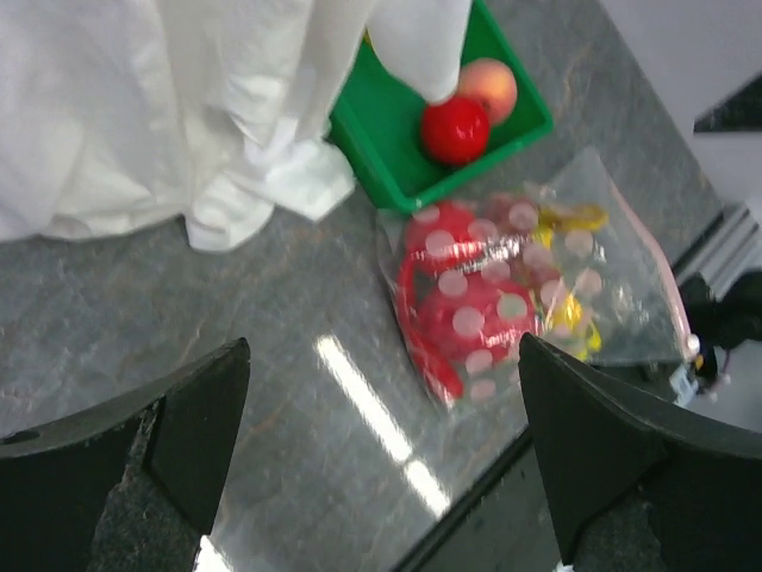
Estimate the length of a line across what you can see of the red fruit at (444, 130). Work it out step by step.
Actual span ≈ 7.1 cm
Opposite edges: (420, 130), (488, 130)
Apparent span = 488 − 420 = 68 px
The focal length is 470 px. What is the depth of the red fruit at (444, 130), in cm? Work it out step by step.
Distance from the camera = focal length × actual span ÷ apparent span = 470 × 7.1 ÷ 68 = 49.1 cm
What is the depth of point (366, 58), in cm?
52.5
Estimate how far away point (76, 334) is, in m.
0.366
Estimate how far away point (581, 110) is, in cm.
66.1
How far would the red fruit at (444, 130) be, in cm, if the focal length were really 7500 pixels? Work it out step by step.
Distance from the camera = focal length × actual span ÷ apparent span = 7500 × 7.1 ÷ 68 = 783.1 cm
